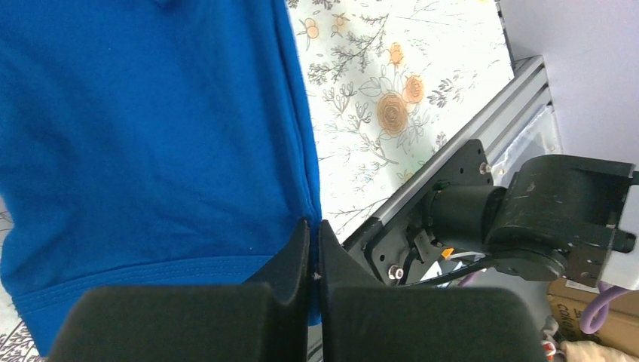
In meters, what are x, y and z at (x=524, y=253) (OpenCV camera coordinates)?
(0.139, 0.047, 0.220)

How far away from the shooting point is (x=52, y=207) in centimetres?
15.7

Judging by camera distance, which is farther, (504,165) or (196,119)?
(504,165)

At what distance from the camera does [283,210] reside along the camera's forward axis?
0.549 ft

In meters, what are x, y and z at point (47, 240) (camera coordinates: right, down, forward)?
(-0.134, 0.027, 0.157)

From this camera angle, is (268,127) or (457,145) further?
(457,145)

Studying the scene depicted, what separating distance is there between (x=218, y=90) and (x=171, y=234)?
0.081 m

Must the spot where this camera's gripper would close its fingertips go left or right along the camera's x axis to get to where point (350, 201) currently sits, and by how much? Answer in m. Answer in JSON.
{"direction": "right", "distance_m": 0.027}

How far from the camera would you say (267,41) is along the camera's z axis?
0.162 metres

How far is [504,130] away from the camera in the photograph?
0.414 meters

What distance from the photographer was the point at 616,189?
0.206 m

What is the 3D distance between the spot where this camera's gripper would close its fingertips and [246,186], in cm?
4.8

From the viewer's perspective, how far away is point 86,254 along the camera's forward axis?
0.162 meters

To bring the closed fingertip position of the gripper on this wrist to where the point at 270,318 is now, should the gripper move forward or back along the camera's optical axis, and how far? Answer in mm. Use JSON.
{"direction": "back", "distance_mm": 108}

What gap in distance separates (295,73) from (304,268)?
10.8 centimetres

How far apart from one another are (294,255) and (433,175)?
0.264m

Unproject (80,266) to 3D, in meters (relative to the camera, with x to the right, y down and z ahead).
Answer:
(-0.121, 0.041, 0.161)

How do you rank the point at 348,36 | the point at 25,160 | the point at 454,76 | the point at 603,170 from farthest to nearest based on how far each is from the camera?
the point at 454,76
the point at 348,36
the point at 603,170
the point at 25,160

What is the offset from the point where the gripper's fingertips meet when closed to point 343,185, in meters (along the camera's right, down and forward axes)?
(0.021, -0.018, 0.123)

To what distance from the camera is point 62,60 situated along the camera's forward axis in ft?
0.511

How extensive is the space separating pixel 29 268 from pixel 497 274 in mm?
449

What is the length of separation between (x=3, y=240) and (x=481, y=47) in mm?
452

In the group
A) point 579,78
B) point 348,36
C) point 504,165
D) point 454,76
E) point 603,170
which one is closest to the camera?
point 603,170

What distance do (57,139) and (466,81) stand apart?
372 millimetres

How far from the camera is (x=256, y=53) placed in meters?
0.165

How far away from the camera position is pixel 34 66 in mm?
152

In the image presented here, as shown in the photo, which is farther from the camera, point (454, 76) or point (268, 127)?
point (454, 76)
